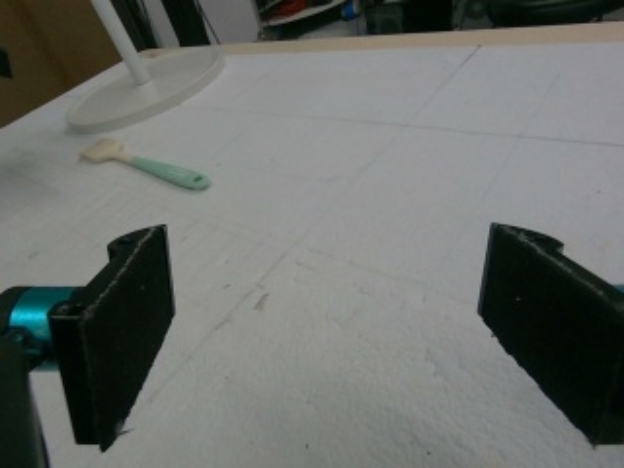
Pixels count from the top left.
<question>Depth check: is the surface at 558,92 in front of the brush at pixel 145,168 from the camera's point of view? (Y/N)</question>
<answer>Y.</answer>
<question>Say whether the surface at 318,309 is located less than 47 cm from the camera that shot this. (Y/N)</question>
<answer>Y.</answer>
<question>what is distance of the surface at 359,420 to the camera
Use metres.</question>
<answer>0.146 m.</answer>
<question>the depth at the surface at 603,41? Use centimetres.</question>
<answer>30.3 cm.</answer>
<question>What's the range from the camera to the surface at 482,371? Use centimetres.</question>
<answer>14.9 cm.</answer>
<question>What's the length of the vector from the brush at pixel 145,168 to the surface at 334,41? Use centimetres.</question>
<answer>25.5 cm.</answer>
